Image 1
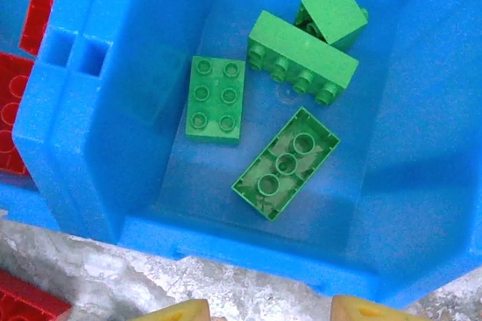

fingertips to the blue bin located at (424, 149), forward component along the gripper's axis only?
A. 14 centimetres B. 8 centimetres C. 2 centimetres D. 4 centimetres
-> B
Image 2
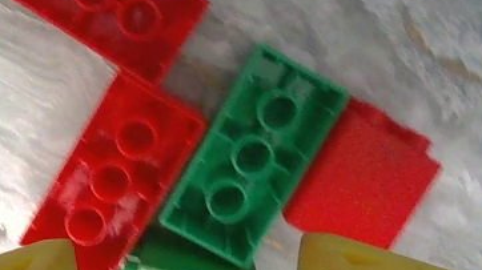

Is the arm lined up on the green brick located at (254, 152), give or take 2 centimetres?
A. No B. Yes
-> A
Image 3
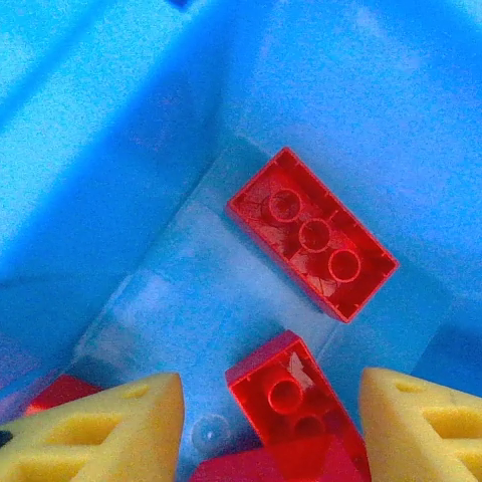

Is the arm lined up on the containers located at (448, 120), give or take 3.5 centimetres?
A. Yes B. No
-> B
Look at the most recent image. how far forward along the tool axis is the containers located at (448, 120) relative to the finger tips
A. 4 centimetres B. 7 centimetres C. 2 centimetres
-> C
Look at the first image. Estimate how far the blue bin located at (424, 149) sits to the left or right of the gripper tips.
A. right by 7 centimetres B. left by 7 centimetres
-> A
